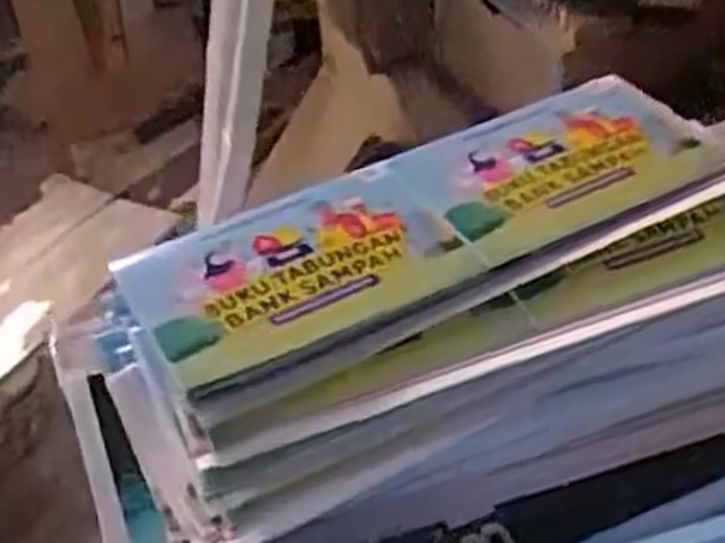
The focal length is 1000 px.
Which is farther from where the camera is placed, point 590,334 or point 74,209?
point 74,209

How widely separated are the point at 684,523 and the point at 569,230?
15.3 centimetres

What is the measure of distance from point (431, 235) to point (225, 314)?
10.6 cm

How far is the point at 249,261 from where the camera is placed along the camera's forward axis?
0.486m

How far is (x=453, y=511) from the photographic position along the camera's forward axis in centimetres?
45.6

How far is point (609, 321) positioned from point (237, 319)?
170 millimetres

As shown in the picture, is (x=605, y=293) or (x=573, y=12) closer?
(x=605, y=293)

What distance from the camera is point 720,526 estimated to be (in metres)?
0.397

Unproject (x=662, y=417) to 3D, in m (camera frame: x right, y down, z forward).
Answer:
(0.148, 0.072, 0.487)

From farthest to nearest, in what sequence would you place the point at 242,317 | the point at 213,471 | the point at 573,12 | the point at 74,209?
the point at 74,209
the point at 573,12
the point at 242,317
the point at 213,471

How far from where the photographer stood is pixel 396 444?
16.80 inches

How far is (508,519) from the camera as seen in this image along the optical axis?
456 millimetres

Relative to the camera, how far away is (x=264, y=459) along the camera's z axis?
1.377 feet

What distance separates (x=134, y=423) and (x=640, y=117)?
0.310m

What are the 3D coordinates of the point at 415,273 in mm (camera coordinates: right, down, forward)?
(26, 1, 475)

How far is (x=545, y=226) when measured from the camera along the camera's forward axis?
0.491 m

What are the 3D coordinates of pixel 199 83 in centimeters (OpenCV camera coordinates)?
(-28.9, -33.8, 179.8)

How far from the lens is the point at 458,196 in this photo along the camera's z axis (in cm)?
52.0

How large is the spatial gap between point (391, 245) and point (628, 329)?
0.391ft

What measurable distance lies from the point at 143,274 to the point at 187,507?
0.131m

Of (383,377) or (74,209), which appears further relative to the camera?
(74,209)

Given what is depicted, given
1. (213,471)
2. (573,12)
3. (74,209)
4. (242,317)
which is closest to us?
(213,471)

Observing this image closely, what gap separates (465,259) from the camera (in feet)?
1.575
